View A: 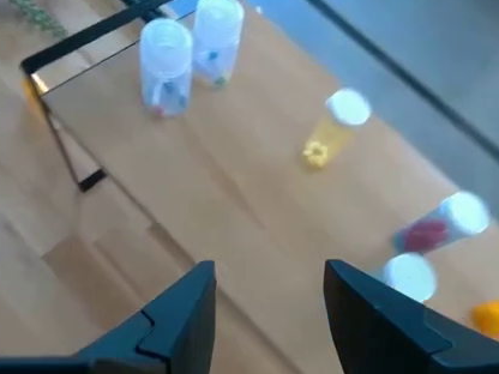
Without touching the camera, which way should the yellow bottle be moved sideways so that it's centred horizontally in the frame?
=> Left.
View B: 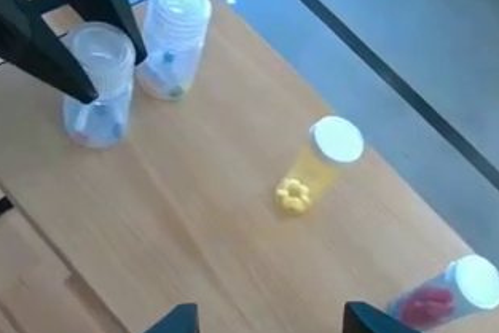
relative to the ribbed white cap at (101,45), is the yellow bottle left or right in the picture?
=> Right.
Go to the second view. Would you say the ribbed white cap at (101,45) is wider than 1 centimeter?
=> Yes.
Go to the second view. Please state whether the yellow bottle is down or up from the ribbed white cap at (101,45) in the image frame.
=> Down.
